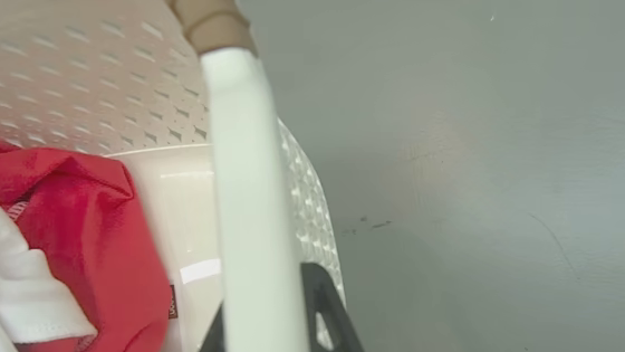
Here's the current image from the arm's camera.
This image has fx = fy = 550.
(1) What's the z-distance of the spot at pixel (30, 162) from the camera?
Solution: 0.218 meters
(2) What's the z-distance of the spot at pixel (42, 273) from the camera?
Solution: 0.203 meters
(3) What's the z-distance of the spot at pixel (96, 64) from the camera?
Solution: 0.185 meters
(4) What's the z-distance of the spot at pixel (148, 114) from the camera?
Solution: 0.212 meters
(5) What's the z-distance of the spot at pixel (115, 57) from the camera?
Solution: 0.182 meters
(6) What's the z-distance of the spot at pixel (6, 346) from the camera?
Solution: 0.184 meters
